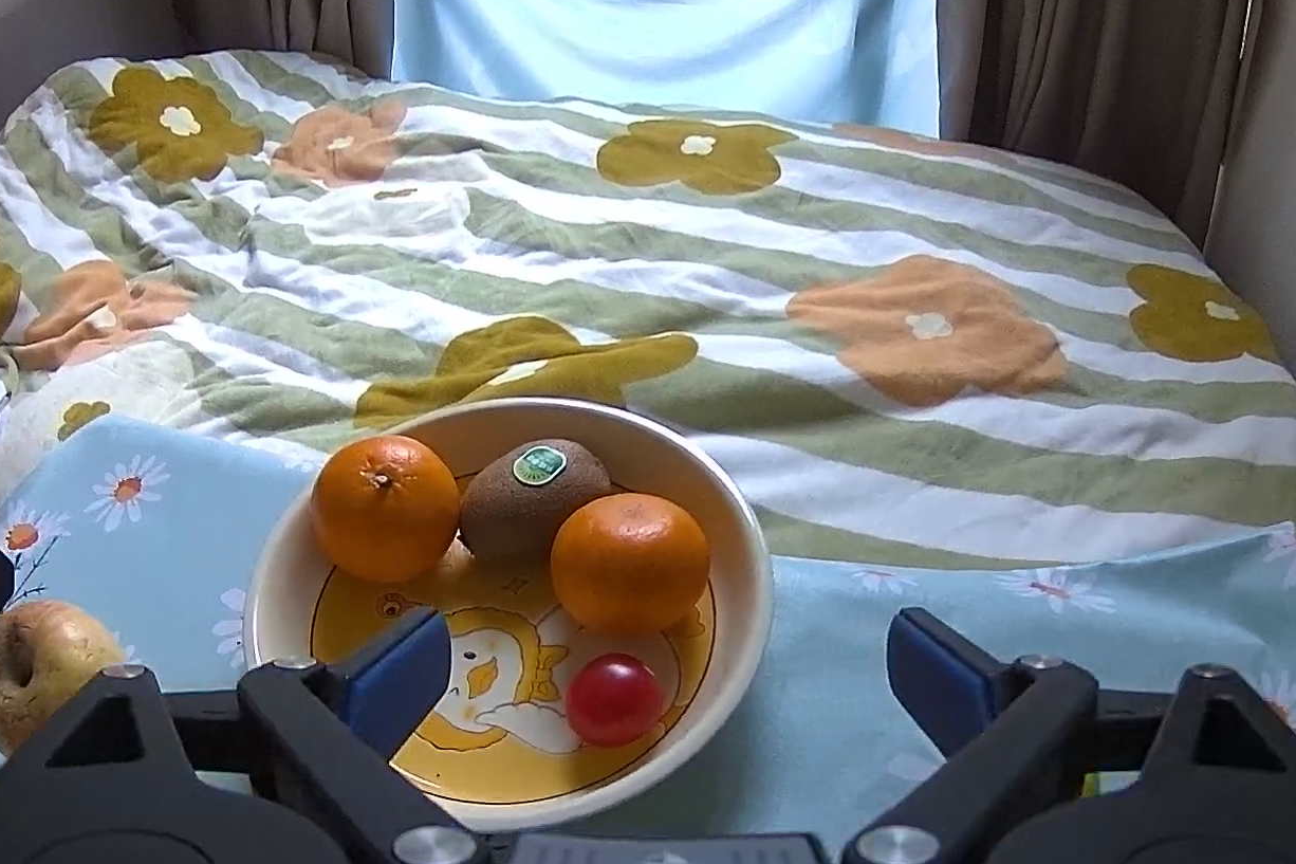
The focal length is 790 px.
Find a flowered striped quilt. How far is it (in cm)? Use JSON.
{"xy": [761, 259], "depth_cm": 86.9}
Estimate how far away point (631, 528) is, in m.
0.278
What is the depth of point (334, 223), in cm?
95.8
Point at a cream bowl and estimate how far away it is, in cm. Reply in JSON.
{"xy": [740, 629], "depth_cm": 27.2}
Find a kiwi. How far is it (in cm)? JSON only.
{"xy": [534, 486], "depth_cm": 30.6}
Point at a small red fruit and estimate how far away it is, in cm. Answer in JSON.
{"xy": [615, 698], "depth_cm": 24.9}
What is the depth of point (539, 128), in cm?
111.4
